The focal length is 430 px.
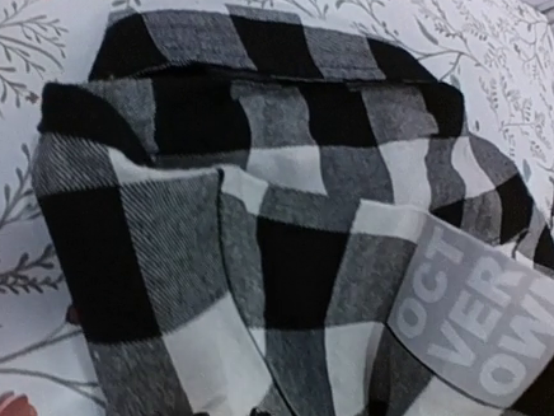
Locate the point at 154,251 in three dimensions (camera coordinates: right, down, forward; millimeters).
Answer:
(-28, 10, 95)

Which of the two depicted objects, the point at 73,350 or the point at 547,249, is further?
the point at 547,249

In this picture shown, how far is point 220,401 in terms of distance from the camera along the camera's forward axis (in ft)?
0.343

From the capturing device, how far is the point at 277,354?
5.40 inches

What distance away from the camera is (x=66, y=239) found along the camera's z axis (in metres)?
0.090

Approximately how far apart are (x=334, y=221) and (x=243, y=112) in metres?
0.050

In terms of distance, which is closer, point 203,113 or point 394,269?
point 203,113

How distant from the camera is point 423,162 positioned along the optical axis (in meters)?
0.212

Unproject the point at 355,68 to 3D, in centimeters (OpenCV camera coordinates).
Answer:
(3.7, -6.4, 19.1)

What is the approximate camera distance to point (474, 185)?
9.65 inches

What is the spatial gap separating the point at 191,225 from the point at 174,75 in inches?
2.18

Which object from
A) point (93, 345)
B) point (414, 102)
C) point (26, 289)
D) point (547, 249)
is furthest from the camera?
point (547, 249)

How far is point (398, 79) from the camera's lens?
0.661ft

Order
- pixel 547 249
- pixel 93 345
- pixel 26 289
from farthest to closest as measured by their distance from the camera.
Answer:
pixel 547 249 > pixel 26 289 > pixel 93 345

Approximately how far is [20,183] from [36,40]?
0.053 metres

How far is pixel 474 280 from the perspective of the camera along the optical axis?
0.480 ft

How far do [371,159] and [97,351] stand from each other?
0.458 ft

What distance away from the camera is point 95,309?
3.60 inches

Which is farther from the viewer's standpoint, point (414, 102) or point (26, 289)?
point (414, 102)

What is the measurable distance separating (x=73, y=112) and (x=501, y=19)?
0.431m

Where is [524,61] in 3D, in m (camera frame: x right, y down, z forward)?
(0.262, -0.151, 0.389)

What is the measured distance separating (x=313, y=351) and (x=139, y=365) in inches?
2.93

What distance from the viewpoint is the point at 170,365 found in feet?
0.316
